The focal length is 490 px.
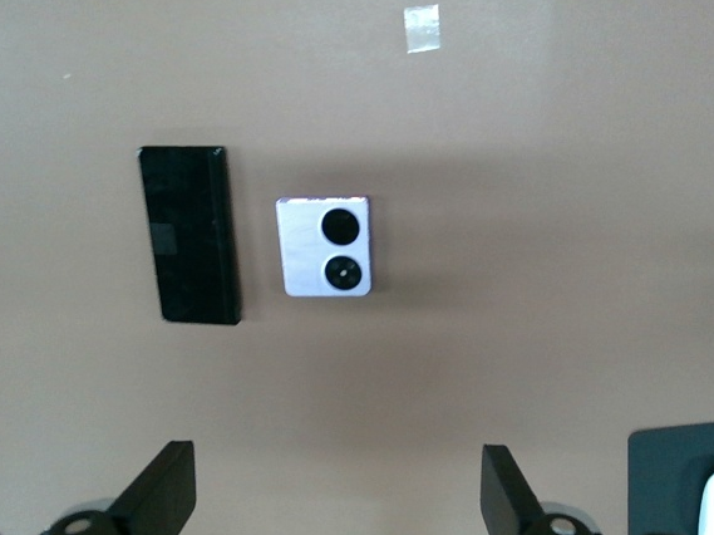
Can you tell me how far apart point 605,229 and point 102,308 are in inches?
17.67

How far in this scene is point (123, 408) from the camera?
49.2 centimetres

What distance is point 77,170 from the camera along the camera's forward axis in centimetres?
41.0

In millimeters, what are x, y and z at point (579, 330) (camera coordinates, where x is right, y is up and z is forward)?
(196, -56, 422)

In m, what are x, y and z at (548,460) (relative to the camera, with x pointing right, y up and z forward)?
(0.190, -0.190, 0.471)

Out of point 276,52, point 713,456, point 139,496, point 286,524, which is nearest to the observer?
point 139,496

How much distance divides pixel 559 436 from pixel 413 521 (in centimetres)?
18.1

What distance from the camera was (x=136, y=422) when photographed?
496 millimetres

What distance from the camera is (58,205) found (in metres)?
0.422

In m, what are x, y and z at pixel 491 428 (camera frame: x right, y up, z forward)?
(0.130, -0.156, 0.464)

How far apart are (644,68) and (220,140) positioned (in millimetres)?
325

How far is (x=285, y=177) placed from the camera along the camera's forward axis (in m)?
0.399

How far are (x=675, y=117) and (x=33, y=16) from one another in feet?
1.603

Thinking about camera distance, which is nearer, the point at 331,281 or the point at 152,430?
the point at 331,281

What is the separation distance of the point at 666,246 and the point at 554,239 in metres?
0.093

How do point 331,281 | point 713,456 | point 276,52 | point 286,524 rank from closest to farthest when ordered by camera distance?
point 276,52 → point 331,281 → point 713,456 → point 286,524

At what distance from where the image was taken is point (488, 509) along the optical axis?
0.138m

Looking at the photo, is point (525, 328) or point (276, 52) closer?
point (276, 52)

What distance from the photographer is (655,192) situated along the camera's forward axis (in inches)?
14.80

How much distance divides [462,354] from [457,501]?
17.5cm

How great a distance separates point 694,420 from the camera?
443mm

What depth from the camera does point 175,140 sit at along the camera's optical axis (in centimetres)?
39.6

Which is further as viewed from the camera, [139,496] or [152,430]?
[152,430]
